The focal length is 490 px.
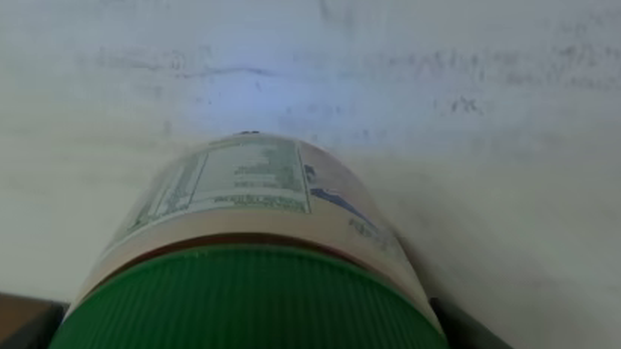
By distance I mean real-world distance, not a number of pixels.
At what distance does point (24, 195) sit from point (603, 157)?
0.769ft

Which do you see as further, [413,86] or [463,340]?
[413,86]

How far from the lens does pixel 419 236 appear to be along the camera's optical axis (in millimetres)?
199

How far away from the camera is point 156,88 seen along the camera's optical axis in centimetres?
17.6

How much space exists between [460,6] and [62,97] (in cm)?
14.7

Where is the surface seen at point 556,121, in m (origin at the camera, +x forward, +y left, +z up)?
(0.164, -0.076, 0.017)

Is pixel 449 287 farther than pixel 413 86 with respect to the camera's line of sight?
Yes

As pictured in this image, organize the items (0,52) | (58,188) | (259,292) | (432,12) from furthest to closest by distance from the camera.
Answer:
1. (58,188)
2. (0,52)
3. (432,12)
4. (259,292)

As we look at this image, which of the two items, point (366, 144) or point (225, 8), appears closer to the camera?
point (225, 8)

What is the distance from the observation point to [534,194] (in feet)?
0.593

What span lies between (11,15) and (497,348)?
0.603 ft

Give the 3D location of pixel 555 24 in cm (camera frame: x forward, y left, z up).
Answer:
(14.7, -6.8, 4.2)

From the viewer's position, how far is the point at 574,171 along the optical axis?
0.173 metres

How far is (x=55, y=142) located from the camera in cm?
19.7

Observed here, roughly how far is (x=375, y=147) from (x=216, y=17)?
0.071 metres

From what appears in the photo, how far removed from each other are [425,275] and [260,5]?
0.128m

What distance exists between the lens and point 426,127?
0.562 feet

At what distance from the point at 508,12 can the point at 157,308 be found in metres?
0.131

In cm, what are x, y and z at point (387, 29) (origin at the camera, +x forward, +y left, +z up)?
(15.4, -2.3, 4.4)

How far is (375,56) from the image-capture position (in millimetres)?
159

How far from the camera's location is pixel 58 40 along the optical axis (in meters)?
0.169

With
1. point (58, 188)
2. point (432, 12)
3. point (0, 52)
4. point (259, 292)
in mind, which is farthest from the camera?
point (58, 188)

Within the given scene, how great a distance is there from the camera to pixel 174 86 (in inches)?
6.87
